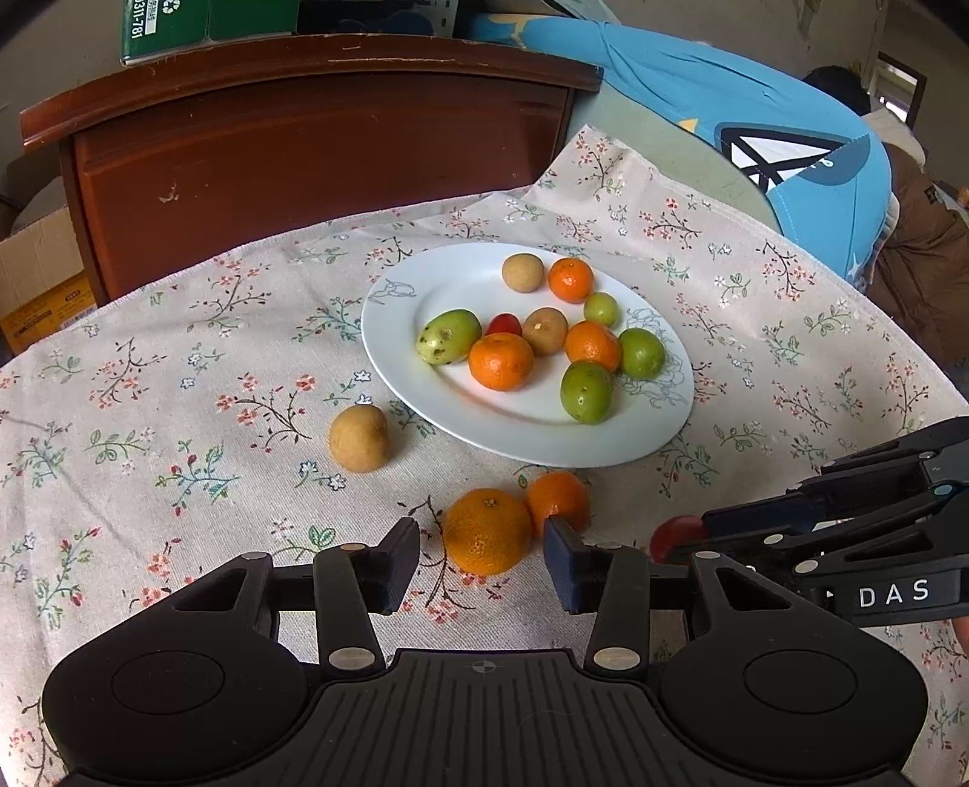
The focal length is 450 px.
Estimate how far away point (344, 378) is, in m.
0.229
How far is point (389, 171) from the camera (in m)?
0.325
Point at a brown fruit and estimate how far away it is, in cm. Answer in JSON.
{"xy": [546, 326], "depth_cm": 24.9}
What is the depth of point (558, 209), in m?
0.431
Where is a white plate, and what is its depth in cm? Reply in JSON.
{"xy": [526, 424], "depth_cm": 21.8}
